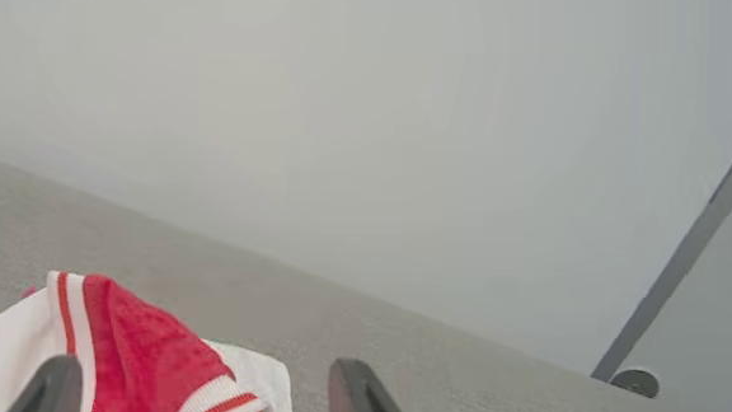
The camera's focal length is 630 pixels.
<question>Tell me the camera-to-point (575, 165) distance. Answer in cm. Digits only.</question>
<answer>59.0</answer>
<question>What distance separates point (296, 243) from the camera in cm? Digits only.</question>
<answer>65.8</answer>
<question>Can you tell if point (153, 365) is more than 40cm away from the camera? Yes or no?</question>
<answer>No</answer>
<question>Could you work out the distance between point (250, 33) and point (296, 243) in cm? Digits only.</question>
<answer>21.3</answer>
